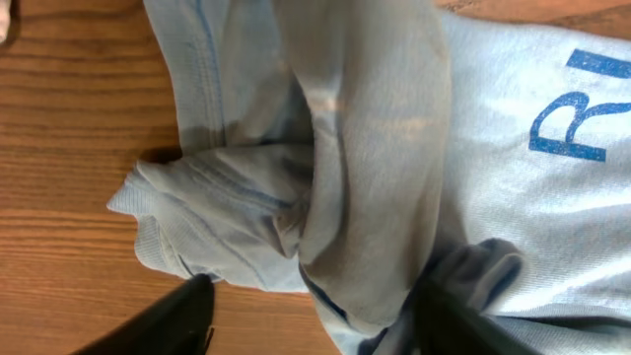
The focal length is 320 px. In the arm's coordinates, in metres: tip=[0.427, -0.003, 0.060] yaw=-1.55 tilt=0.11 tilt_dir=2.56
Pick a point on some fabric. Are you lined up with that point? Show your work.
Fabric: at (386, 164)
Spot straight below the gripper: (315, 273)
Gap right in the picture ≈ 0.018 m
Gap up in the picture ≈ 0.037 m
Picture right, in the arm's axes = (cos(yaw), sin(yaw)) = (cos(-1.55), sin(-1.55)) = (0.021, -1.000)
Picture up, in the arm's axes = (-sin(yaw), cos(yaw)) = (1.000, 0.021)
Move = gap right × picture right + gap up × picture up = 0.018 × (0.021, -1.000) + 0.037 × (1.000, 0.021) = (0.037, -0.017) m
Target = tip + move = (0.427, -0.003) + (0.037, -0.017) = (0.464, -0.020) m
Distance to move = √(0.037² + (-0.017)²) = 0.041 m
Lined up (within 0.02 m)? 0.041 ≥ 0.02, so no
